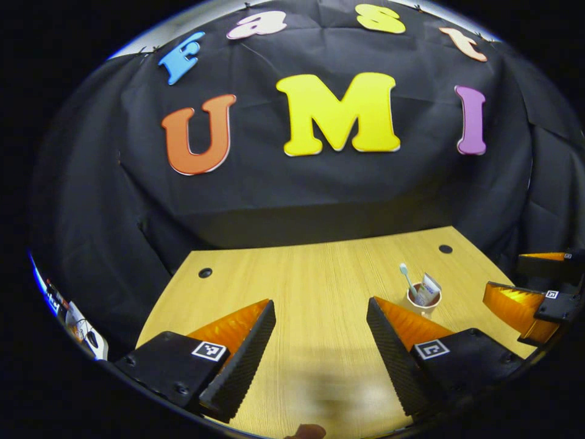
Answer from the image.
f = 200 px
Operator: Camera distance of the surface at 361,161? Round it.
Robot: roughly 50 cm
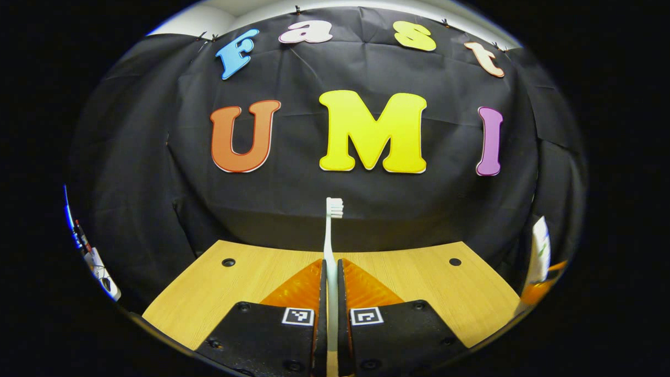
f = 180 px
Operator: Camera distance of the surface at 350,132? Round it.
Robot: roughly 53 cm
